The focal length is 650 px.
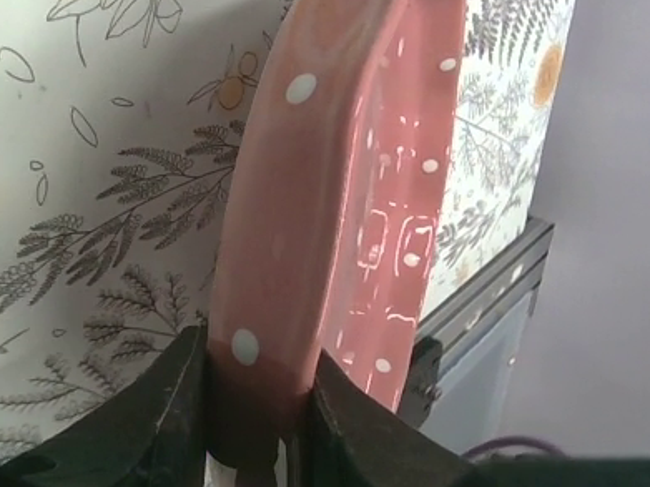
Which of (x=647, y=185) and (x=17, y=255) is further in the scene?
(x=647, y=185)

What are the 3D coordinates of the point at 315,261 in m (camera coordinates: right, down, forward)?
(-0.002, 0.003, 0.107)

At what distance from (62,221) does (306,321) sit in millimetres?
92

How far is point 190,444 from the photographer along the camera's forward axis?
0.344ft

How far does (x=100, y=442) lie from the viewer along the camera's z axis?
0.261ft

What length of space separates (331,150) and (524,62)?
332mm

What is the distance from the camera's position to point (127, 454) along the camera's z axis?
7.6 centimetres

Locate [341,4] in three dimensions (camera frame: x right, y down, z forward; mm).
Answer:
(3, -44, 123)

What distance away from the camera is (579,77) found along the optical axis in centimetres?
49.3

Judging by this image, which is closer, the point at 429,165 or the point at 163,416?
the point at 163,416

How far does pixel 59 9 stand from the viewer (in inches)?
5.86

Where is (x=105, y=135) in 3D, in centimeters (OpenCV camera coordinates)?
(-5.9, -2.9, 17.1)

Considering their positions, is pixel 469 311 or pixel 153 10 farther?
pixel 469 311

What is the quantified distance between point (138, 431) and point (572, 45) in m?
0.48

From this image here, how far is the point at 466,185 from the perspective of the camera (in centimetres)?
39.1

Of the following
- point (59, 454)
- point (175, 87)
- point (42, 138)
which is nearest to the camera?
point (59, 454)

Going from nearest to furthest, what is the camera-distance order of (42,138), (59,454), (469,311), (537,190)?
(59,454)
(42,138)
(469,311)
(537,190)

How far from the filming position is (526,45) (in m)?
0.40

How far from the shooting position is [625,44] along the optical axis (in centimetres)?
47.1

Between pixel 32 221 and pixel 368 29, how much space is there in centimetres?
9.9

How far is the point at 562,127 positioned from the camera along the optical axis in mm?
515

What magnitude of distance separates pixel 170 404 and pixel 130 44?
4.30 inches
